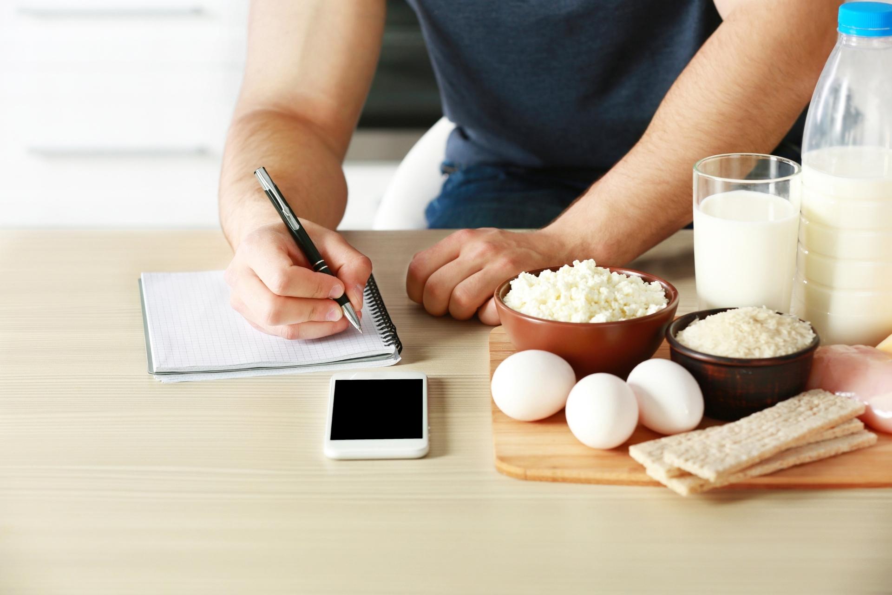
For the white smartphone, is its width over 30 mm? Write 1 for yes and 0 for no.
Answer: 1
For the glass of milk near (x=746, y=229), is its width over 100 mm? Write 1 for yes and 0 for no.
Answer: 0
For the black pen near (x=302, y=239), is its width over 20 mm? Write 1 for yes and 0 for no.
Answer: 0
depth from camera for the spiral notebook
Use mm.
Answer: 889
